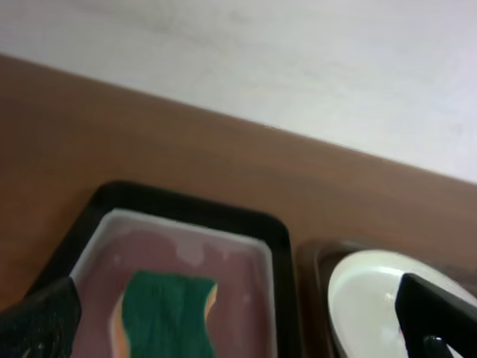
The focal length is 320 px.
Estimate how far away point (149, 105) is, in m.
0.565
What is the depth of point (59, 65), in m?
0.586
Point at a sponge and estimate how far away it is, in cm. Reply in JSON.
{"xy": [165, 302], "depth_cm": 23.2}
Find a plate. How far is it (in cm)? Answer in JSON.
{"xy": [369, 272], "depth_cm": 35.7}
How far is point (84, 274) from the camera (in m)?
0.265
